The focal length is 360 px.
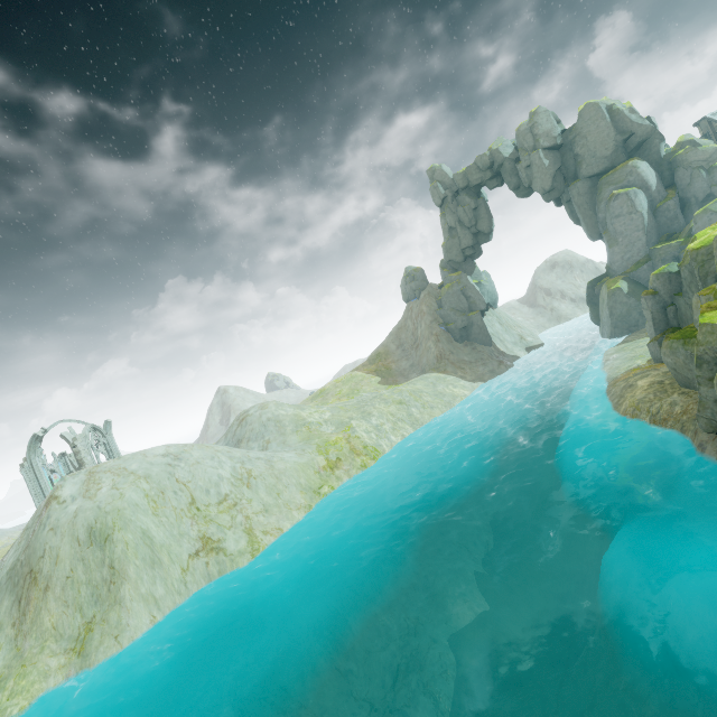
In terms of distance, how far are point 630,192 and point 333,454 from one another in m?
40.4

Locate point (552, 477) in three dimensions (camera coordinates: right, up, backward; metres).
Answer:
(14.14, -8.68, -26.08)

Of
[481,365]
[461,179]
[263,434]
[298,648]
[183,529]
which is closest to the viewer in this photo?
[298,648]

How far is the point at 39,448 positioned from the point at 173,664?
40.7 metres

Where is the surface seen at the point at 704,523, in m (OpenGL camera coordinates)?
(11.85, -5.67, -12.30)

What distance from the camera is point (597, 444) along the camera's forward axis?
21156 millimetres

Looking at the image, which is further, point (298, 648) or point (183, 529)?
point (183, 529)

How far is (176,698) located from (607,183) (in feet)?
182

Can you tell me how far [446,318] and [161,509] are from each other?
40.8 m

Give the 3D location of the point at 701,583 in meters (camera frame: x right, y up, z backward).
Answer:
(10.43, -6.82, -10.89)

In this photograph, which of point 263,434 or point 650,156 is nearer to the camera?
point 263,434

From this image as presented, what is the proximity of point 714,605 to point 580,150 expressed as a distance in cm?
4653

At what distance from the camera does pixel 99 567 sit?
760 inches

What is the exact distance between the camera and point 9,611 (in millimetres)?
19031

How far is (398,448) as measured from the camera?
32531mm

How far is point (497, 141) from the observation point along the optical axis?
47.1 meters

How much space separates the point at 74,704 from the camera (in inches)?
638

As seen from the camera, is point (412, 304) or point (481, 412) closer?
point (481, 412)

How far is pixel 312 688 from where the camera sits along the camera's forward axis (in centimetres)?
1616

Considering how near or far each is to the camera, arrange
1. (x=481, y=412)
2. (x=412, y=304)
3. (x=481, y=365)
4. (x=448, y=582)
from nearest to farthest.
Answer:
(x=448, y=582) → (x=481, y=412) → (x=481, y=365) → (x=412, y=304)

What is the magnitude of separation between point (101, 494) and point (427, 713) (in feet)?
67.3

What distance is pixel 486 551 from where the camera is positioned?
24.6 metres

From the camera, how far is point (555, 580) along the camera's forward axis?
856 inches
